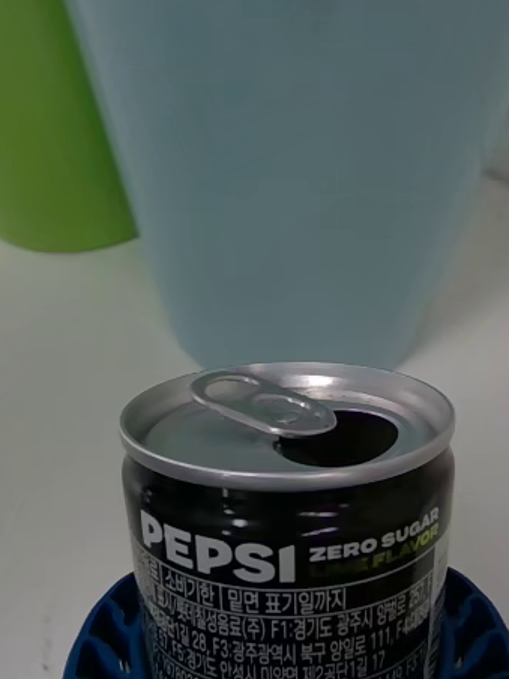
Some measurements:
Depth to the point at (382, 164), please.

181 millimeters

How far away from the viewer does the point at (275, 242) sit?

210 millimeters

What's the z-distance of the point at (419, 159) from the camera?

184 millimeters

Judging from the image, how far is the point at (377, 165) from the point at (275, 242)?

45 millimeters

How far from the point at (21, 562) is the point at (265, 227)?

181 millimeters

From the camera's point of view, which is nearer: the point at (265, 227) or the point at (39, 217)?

the point at (265, 227)

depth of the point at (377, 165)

182 millimeters

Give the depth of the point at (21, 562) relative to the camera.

259 millimeters

